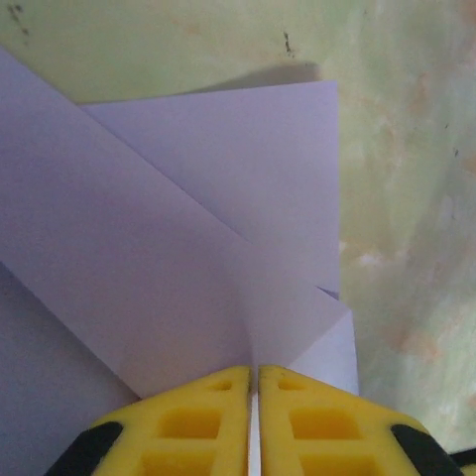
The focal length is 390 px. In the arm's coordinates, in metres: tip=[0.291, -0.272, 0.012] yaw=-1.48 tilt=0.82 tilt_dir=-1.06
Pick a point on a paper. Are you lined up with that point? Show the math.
Paper: pixel (169, 297)
Going straight down, the gripper lands at: (254, 359)
Offset right in the image ≈ -0.023 m
Offset up in the image ≈ 0.022 m
Image right, in the arm's axes = (cos(yaw), sin(yaw)) = (cos(-1.48), sin(-1.48)) = (0.091, -0.996)
Image up, in the arm's axes = (-sin(yaw), cos(yaw)) = (0.996, 0.091)
Move = offset right × image right + offset up × image up = -0.023 × (0.091, -0.996) + 0.022 × (0.996, 0.091) = (0.020, 0.025) m
New position = tip + move = (0.291, -0.272) + (0.020, 0.025) = (0.311, -0.247) m
Length of the move = √(0.020² + 0.025²) = 0.032 m
Lined up (within 0.02 m)? 0.032 ≥ 0.02, so no
